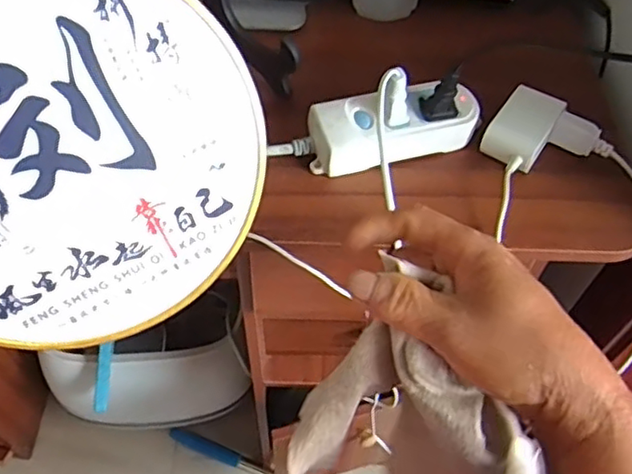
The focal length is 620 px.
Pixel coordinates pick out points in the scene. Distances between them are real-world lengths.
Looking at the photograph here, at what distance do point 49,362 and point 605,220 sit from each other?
75.9 cm

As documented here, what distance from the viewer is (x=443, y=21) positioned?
1.884 ft

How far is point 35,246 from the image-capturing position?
0.30m

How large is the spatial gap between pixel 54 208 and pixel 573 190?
0.36m

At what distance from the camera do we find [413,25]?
57.5 centimetres

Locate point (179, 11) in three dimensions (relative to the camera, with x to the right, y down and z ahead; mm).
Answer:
(-62, -102, 280)

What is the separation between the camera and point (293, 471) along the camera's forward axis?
335mm

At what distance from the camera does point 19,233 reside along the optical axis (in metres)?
0.29

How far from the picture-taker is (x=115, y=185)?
0.30 m

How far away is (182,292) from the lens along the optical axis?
335 millimetres

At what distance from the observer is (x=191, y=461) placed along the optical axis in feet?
3.32

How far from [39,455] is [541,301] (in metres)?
0.98

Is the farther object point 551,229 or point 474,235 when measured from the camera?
point 551,229

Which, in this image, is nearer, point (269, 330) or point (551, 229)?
point (551, 229)

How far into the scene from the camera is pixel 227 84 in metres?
0.30

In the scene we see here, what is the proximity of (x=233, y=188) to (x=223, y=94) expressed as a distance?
0.05 meters

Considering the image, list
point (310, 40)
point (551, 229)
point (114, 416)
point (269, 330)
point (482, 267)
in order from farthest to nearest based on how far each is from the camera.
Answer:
point (114, 416)
point (269, 330)
point (310, 40)
point (551, 229)
point (482, 267)

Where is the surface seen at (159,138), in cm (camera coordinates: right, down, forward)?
(-7.6, -4.8, 29.9)

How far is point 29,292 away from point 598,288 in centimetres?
47.8

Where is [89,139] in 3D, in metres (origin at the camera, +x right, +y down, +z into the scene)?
(-0.105, -0.045, 0.287)

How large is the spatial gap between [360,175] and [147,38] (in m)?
0.22

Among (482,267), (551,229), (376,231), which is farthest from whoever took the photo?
(551,229)

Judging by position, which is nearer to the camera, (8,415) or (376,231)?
(376,231)
